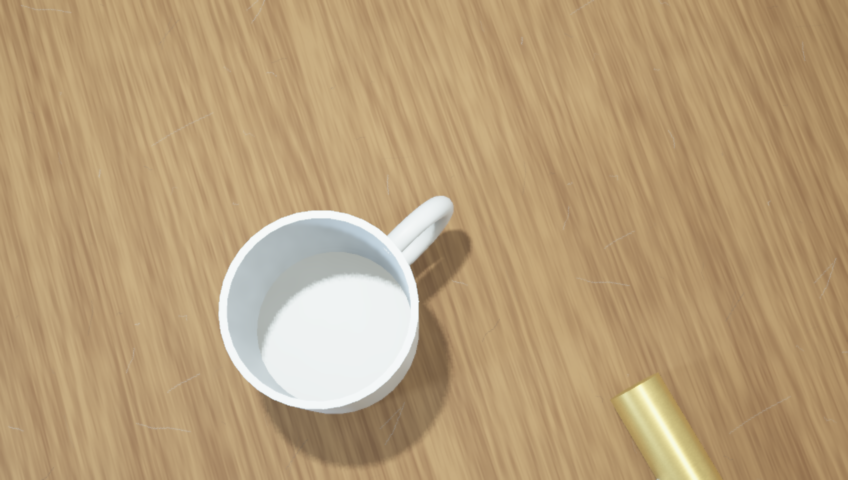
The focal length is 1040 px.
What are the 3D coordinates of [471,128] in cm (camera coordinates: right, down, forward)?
(2.5, -5.8, 53.9)

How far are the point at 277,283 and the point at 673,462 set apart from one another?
0.685 feet

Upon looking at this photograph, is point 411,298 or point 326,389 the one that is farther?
point 326,389

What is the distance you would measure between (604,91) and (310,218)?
187 millimetres

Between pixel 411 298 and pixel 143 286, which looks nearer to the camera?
pixel 411 298

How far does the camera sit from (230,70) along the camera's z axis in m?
0.545

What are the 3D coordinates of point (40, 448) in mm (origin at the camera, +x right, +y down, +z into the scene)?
(-187, 102, 508)

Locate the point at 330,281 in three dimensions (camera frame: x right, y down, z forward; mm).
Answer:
(-47, 21, 520)

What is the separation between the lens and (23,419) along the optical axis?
1.677ft

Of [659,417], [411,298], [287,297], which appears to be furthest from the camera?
[287,297]

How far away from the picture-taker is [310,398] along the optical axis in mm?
509

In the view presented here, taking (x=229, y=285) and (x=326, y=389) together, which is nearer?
(x=229, y=285)

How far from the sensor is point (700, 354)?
1.698 ft

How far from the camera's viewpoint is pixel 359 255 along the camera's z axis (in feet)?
1.714

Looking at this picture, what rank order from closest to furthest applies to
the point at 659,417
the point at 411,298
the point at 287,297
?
the point at 411,298 < the point at 659,417 < the point at 287,297

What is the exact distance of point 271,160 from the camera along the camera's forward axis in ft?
1.758

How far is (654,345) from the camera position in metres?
0.518

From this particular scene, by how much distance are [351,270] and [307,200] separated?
44mm

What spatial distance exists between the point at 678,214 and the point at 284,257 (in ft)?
0.657

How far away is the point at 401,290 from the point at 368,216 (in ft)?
0.139

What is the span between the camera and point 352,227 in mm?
451

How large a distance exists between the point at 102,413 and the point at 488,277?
202 mm

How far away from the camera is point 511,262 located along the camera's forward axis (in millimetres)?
526
